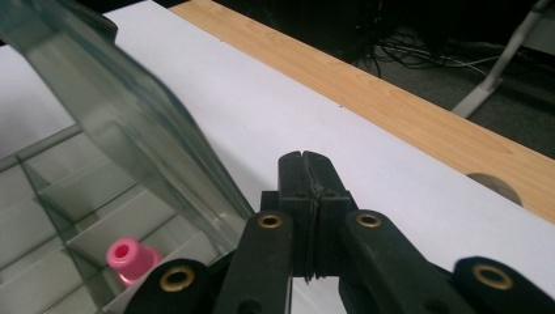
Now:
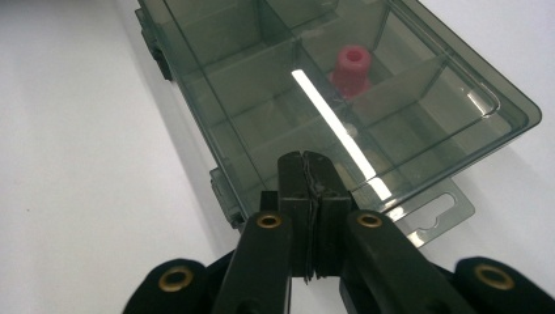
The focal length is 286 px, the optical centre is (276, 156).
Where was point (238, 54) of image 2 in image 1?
[43, 245]
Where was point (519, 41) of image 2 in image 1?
hidden
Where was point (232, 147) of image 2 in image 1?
out of view
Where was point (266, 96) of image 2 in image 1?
[58, 294]
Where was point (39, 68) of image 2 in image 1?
out of view
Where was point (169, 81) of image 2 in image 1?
out of view
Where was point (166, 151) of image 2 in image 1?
out of view
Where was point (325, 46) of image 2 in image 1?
[105, 237]
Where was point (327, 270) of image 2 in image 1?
on the gripper
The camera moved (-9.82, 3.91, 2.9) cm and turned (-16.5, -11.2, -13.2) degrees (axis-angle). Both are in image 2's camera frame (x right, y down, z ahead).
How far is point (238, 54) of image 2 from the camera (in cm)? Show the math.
In image 1: (43, 245)
Lens distortion: small
With the camera's turn undone = (43, 245) rotated by (16.5, 11.2, 13.2) degrees = (124, 114)
Shift in x = 124 − 238 = -114 px
Pixels from centre = 124 − 276 = -152 px
Depth = (focal length × move right − pixels from centre × move ahead) ÷ shift = (286 × (-9.82) − (-152) × 2.9) ÷ (-114) = (-2808.52 − (-440.8)) ÷ (-114) = -2367.72 ÷ (-114) = 20.8 cm
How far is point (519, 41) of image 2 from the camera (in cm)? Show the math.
In image 1: hidden, so can't triangulate
Estimated depth ≈ 19.7 cm
